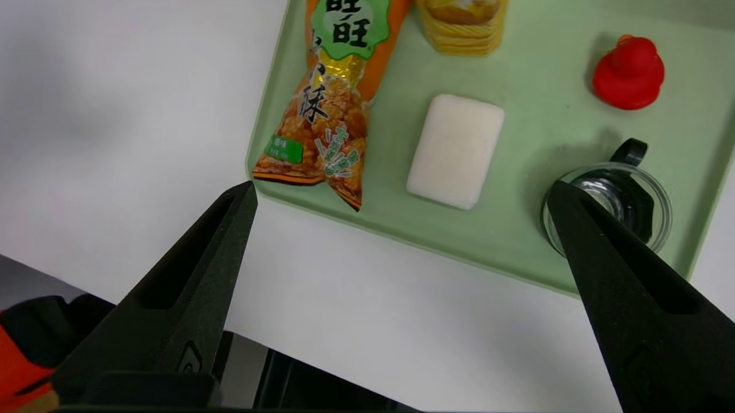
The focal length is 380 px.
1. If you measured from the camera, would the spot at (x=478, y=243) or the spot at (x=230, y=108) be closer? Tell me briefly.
the spot at (x=478, y=243)
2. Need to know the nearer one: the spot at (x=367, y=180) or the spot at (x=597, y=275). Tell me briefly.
The spot at (x=597, y=275), it seems.
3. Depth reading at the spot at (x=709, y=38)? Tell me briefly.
Around 287 millimeters.
